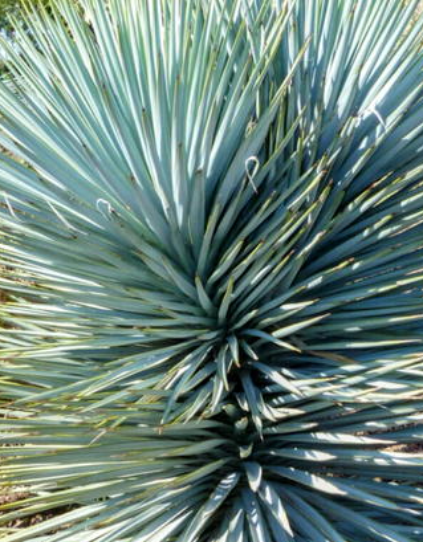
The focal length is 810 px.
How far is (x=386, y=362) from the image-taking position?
114 inches

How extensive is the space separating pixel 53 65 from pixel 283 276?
1.20 meters

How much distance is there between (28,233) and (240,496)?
4.21 feet

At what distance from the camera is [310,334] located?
3084 mm

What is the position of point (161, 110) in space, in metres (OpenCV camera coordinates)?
(-0.17, -0.56, 2.87)

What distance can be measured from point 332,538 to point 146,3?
7.09ft

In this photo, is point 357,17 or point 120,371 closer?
point 120,371

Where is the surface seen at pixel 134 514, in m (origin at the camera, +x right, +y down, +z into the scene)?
(-0.29, 0.92, 3.01)

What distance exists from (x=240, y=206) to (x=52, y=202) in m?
0.69

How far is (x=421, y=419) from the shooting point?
3.03 m

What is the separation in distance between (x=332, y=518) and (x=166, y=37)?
197cm

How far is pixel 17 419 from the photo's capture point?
3.00m

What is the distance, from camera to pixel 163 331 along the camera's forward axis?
289 cm

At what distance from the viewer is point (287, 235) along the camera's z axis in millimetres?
2778

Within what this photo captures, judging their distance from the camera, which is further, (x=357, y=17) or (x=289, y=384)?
(x=357, y=17)

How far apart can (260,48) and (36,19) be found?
1008 mm

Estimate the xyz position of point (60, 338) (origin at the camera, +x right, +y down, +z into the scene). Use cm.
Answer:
(-62, 28, 331)

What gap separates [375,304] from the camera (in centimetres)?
310

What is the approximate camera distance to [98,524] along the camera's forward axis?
10.3 feet

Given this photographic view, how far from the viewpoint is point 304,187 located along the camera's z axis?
3.04m
